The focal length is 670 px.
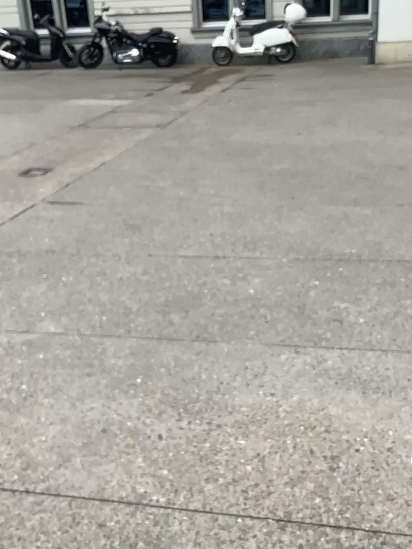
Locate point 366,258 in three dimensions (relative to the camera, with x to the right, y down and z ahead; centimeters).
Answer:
(98, -10, 406)

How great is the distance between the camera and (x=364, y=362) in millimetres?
2937

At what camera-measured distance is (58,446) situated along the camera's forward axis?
8.37ft

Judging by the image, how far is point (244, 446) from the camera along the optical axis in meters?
2.45

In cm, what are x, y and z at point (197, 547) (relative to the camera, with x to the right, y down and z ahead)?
(-3, 82, 202)

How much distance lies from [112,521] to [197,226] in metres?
2.90

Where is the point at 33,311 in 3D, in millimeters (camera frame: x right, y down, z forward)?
(-938, 202, 3706)

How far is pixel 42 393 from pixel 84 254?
168cm

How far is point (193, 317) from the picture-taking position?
11.4 feet

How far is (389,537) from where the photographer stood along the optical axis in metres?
1.98

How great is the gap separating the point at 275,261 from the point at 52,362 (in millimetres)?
1567

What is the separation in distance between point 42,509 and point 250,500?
0.68 m

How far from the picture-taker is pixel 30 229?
5026mm

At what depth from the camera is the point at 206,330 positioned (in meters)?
3.33

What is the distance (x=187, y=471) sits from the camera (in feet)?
7.71

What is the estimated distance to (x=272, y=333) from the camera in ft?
10.7

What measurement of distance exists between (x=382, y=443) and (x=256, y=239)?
2.29 meters
